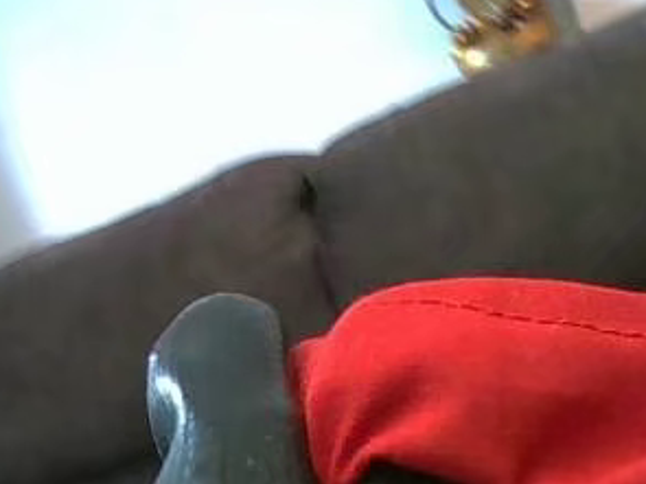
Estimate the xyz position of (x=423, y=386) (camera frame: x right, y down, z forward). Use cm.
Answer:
(0.7, 1.0, 6.4)

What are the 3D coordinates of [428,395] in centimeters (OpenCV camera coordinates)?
(0.7, 1.1, 6.4)

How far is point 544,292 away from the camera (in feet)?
0.253

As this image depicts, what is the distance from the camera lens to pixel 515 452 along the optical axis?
0.062 meters

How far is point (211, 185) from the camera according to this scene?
781 millimetres

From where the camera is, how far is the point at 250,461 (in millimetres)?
60

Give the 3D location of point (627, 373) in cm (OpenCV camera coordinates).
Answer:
(2.2, 1.0, 6.8)

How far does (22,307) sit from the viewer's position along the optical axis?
0.776 m

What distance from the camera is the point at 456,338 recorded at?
0.068 m

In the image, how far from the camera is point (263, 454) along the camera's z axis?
0.061m

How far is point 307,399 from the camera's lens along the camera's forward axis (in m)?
0.068

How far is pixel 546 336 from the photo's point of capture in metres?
0.069
